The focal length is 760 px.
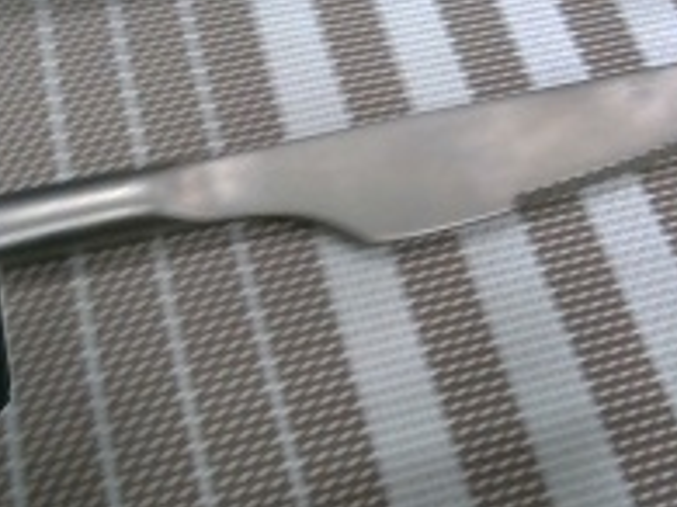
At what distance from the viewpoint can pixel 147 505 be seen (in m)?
0.105

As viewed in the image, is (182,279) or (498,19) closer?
(182,279)

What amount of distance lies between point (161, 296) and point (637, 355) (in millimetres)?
74

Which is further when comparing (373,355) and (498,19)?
(498,19)

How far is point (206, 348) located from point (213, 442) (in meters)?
0.014

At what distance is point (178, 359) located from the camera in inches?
4.44

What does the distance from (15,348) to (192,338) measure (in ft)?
0.087

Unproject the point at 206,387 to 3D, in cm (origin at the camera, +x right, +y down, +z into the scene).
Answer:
(-2.0, 2.0, 11.2)

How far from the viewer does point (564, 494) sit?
111 millimetres

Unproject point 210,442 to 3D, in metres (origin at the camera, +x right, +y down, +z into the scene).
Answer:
(-0.019, 0.027, 0.109)

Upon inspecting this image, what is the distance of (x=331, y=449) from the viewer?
11.0 cm

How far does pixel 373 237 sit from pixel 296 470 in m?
0.037

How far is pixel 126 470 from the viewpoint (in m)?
0.106

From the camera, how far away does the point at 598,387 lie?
0.117 meters

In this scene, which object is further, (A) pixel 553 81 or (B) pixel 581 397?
(A) pixel 553 81

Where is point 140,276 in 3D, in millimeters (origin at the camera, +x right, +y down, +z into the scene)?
(-31, 4, 117)

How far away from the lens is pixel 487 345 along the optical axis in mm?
118

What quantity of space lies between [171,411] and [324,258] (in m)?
0.033

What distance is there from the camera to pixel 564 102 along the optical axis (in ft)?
0.425

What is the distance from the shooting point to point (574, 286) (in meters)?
0.122

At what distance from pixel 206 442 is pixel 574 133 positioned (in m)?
0.078
